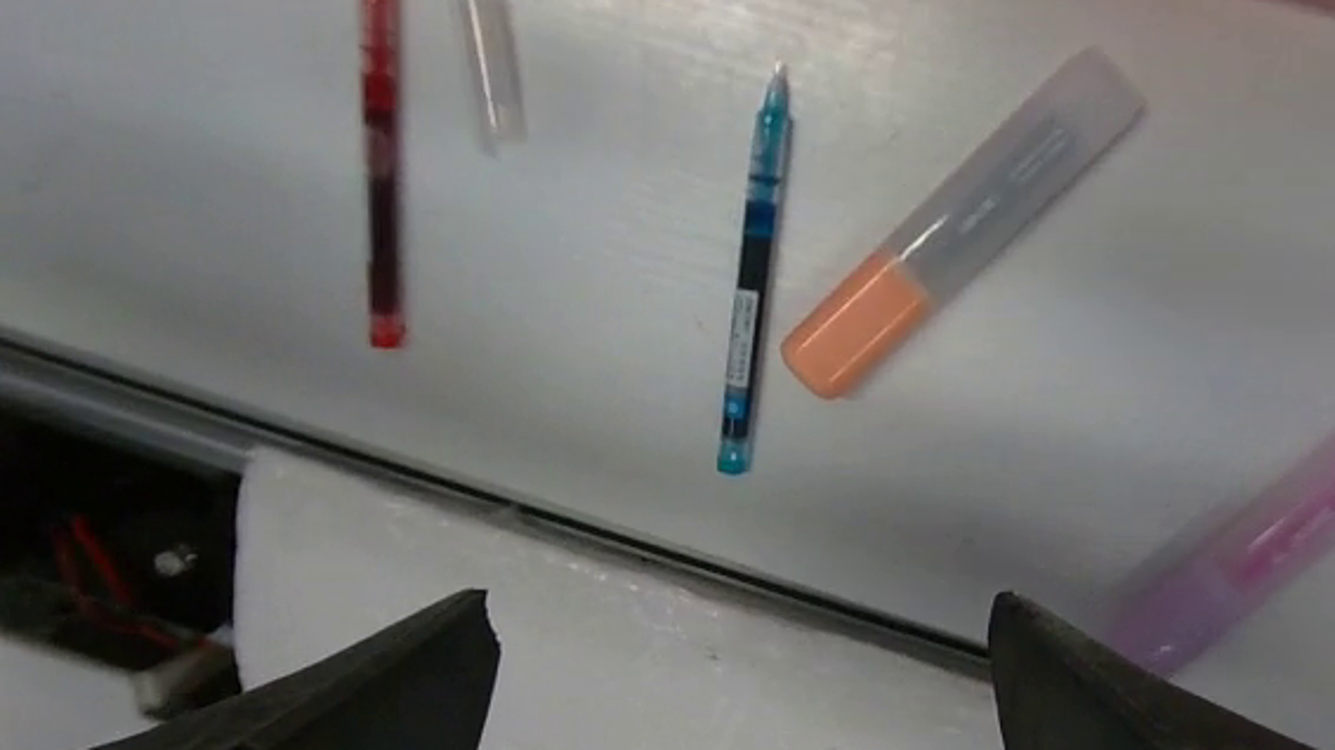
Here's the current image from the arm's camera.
Find the distance between the orange highlighter seen at (x=1076, y=116) and the blue pen seen at (x=772, y=123). (Unit: cm) Reply in plain English.
=> Taking depth into account, the orange highlighter seen at (x=1076, y=116) and the blue pen seen at (x=772, y=123) are 8.4 cm apart.
Could you tell me how long the orange highlighter is in the real world in cm? Reply in plain English.
=> Measured end to end, the orange highlighter is approximately 11.8 cm.
Camera distance of the orange highlighter in cm? Reply in plain English.
=> From where the picture was taken, the orange highlighter is about 24.9 cm away.
